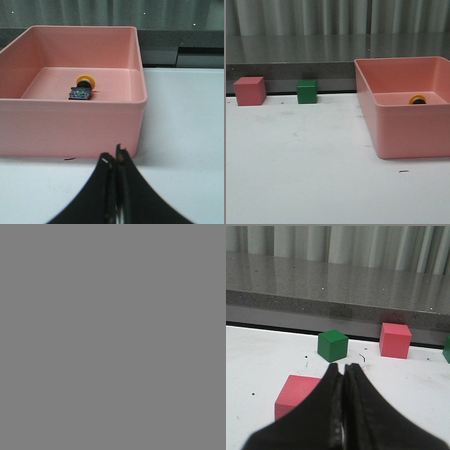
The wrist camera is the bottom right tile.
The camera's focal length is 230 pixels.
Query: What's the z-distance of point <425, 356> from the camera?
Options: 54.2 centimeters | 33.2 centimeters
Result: 54.2 centimeters
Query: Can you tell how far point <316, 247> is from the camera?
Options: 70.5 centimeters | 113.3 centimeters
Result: 113.3 centimeters
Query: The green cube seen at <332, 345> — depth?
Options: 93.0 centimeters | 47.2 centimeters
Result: 47.2 centimeters
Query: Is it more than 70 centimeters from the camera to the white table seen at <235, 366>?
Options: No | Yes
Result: No
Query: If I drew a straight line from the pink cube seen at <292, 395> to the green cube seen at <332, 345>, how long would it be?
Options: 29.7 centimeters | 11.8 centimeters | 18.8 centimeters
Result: 18.8 centimeters
